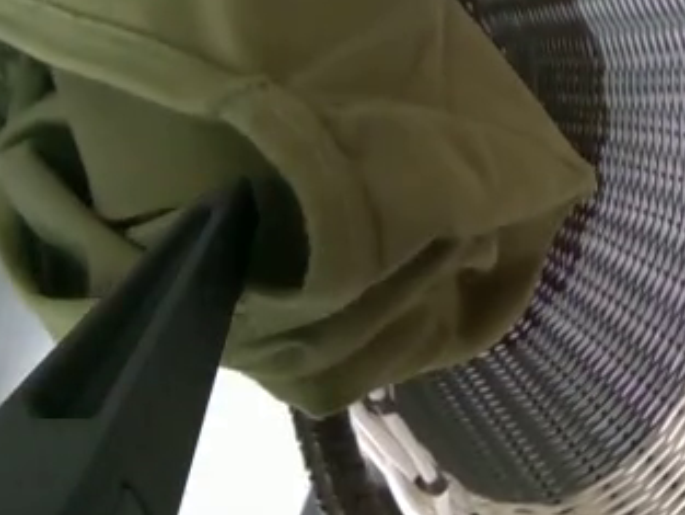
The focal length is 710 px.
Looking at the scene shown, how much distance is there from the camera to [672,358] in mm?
458

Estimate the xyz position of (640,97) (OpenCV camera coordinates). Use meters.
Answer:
(0.212, -0.115, 0.477)

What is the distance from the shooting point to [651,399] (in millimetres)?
463

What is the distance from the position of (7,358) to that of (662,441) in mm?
480

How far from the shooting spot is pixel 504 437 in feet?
1.65

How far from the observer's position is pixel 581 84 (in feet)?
1.74

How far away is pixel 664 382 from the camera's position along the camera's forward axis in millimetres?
459

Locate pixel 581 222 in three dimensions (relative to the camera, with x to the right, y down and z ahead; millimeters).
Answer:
(191, -28, 551)

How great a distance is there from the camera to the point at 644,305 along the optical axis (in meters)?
0.49

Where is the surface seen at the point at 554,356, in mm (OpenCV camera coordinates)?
(166, 78, 545)

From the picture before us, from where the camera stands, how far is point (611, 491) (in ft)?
1.48

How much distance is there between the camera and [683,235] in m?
0.46

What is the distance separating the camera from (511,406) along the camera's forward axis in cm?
52.8

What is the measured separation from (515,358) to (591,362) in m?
0.07
